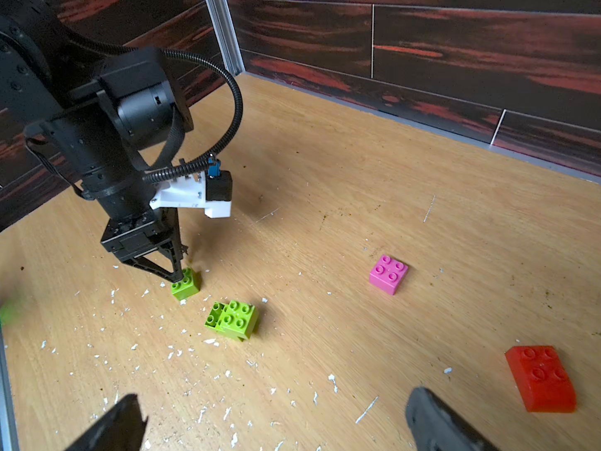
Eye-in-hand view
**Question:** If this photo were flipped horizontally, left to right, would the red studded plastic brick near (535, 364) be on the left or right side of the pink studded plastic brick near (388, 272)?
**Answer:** left

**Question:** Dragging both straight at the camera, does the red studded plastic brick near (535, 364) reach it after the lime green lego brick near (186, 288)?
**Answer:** no

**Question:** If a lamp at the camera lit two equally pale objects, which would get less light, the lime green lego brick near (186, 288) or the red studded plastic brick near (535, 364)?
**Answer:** the lime green lego brick

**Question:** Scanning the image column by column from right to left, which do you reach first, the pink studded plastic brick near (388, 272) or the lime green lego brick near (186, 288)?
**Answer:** the pink studded plastic brick

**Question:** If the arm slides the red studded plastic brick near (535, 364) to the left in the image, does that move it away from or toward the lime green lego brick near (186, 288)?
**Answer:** toward

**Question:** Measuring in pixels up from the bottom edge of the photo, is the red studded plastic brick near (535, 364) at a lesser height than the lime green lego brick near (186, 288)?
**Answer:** yes

